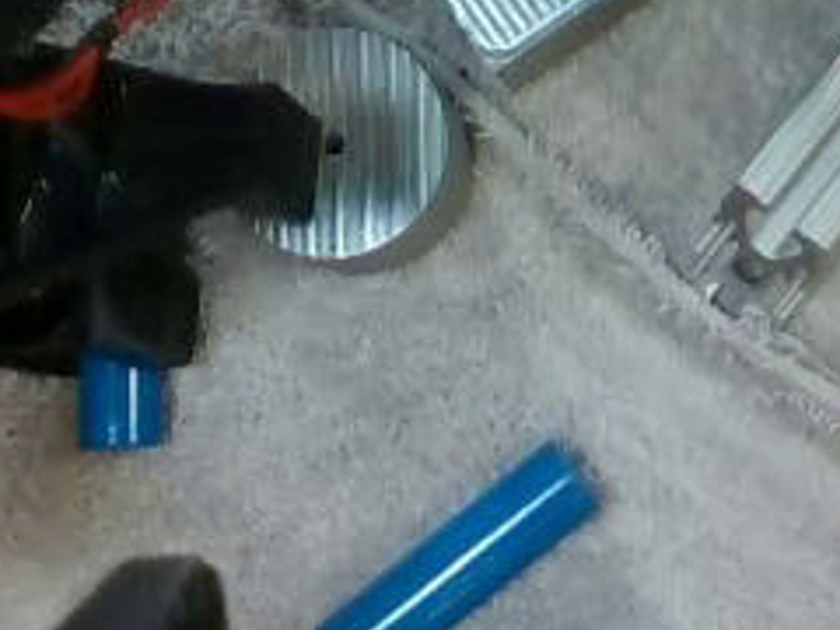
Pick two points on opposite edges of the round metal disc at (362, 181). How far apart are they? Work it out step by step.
Real size ≈ 4.9 cm
Edges: (359, 265), (369, 34)
Size in the image = sqrt((369 - 359)^2 + (265 - 34)^2) = 231 px
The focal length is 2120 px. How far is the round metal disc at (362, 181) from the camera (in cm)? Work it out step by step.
Distance = focal length * real size / size in the image = 2120 * 4.9 / 231 = 45.0 cm
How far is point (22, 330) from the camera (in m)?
0.412
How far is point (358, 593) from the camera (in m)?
0.448
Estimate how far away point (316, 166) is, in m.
0.444
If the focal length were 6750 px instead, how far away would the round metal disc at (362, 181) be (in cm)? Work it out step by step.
Distance = focal length * real size / size in the image = 6750 * 4.9 / 231 = 143.2 cm
